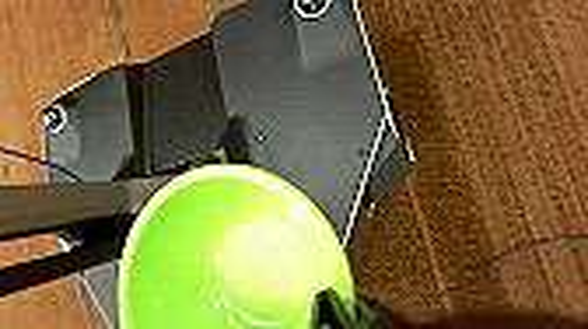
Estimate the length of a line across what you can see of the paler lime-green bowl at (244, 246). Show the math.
True size ≈ 9.6 cm
Edges: (124, 246), (337, 246)
Apparent size = 337 − 124 = 213 px
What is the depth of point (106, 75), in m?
0.591
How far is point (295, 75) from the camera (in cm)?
44.5
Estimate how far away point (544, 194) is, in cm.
60.1
